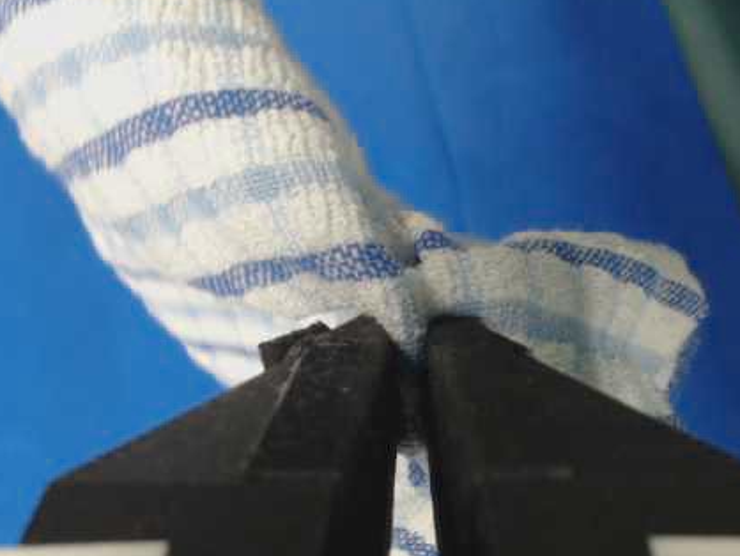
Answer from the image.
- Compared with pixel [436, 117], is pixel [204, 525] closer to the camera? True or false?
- True
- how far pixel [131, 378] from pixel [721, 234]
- 30.1 centimeters
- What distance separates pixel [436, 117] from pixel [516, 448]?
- 50.9 centimeters
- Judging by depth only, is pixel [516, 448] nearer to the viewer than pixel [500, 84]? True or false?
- True
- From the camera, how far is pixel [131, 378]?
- 51.8 centimeters
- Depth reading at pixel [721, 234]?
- 58.3 centimeters
